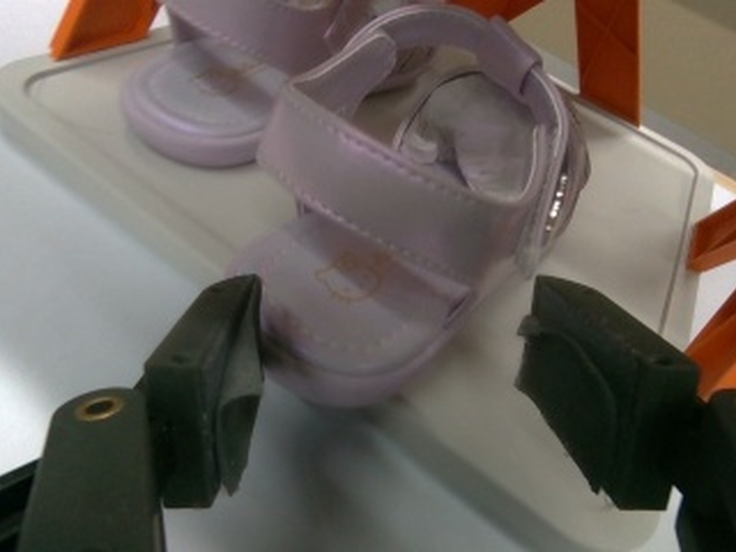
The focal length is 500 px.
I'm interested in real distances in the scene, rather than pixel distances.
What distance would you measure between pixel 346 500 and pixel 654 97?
1.579 metres

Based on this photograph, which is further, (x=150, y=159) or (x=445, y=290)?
(x=150, y=159)

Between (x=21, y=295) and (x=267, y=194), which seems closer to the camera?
(x=21, y=295)

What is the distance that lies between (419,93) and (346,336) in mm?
186

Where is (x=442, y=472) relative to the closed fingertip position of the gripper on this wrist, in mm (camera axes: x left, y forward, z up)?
(-14, 14, -43)

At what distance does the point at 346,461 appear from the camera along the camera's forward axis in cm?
12.3

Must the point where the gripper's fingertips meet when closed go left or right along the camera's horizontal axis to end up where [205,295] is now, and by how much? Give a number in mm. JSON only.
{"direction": "left", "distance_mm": 33}

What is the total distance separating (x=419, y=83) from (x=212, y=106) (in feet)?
0.410

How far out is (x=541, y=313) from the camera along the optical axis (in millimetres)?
95

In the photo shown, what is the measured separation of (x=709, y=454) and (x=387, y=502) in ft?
0.247

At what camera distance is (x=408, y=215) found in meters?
0.101

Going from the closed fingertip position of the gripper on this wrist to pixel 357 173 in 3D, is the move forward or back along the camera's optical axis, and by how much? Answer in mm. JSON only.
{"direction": "back", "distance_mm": 22}

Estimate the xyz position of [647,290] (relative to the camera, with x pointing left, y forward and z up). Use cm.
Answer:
(-10.6, 19.3, -0.6)

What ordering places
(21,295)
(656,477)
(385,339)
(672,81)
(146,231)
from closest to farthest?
(656,477) < (385,339) < (21,295) < (146,231) < (672,81)

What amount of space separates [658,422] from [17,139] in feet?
0.626

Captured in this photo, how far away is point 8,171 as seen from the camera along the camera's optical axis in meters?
0.152

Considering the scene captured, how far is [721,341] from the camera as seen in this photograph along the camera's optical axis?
0.456ft

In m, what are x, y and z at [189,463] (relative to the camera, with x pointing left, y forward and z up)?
(0.024, 0.066, -0.025)

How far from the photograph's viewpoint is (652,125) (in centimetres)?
142.1

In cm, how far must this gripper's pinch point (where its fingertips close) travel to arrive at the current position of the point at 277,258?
2.7

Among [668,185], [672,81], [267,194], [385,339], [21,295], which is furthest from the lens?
[672,81]

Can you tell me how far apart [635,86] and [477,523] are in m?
0.267

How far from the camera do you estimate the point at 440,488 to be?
0.126m

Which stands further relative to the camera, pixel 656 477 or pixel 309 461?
pixel 309 461

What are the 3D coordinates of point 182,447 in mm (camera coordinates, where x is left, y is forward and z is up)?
(25, 66, -23)

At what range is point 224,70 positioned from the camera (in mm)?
180

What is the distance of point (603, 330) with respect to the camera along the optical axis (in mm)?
78
